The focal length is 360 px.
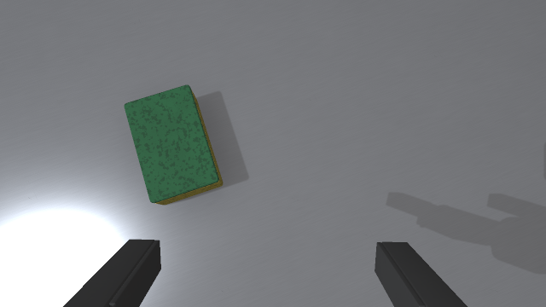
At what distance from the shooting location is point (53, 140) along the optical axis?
369mm

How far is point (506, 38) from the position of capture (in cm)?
40.5

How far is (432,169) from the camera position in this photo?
1.222 feet

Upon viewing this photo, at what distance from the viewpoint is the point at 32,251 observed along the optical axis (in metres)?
0.35

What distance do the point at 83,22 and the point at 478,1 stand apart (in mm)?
451

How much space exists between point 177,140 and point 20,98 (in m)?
0.19

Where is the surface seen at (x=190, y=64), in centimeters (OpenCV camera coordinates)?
(-9.0, -9.8, 38.9)

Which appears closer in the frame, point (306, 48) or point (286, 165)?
point (286, 165)

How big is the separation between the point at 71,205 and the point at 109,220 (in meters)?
0.04

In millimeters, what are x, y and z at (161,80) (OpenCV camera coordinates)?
(-120, -79, 384)

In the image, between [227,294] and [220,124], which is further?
[220,124]

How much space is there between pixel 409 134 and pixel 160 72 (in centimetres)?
27.6

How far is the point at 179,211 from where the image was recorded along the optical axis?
14.06 inches

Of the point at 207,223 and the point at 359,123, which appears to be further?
the point at 359,123

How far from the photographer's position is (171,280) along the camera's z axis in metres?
0.34

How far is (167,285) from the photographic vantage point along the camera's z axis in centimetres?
34.3

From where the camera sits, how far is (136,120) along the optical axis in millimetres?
334
